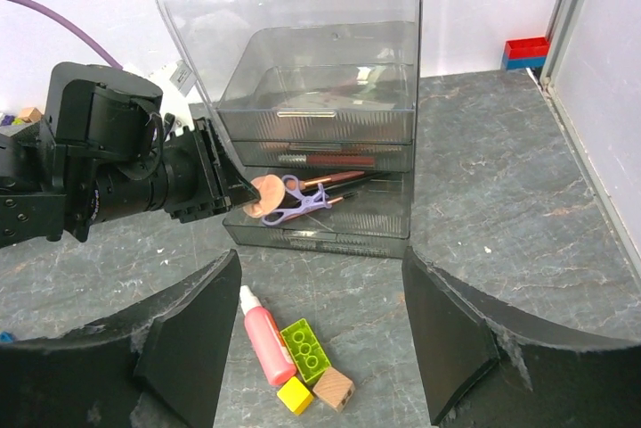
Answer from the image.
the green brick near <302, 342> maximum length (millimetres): 68
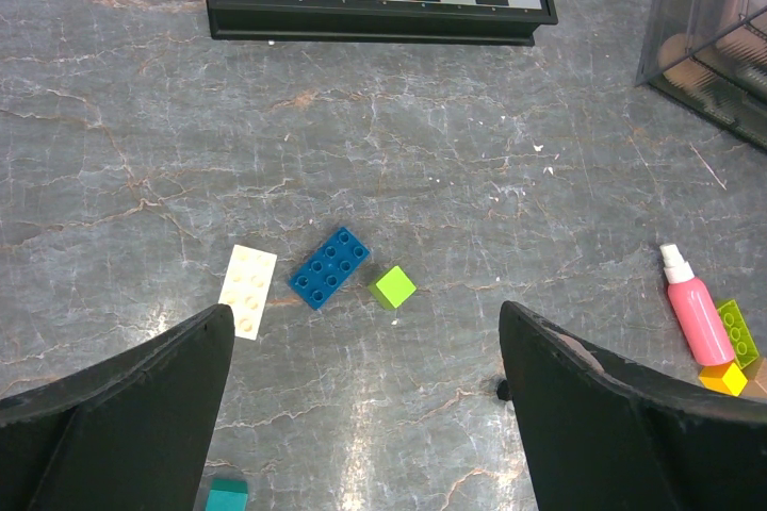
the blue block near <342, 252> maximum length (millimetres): 63
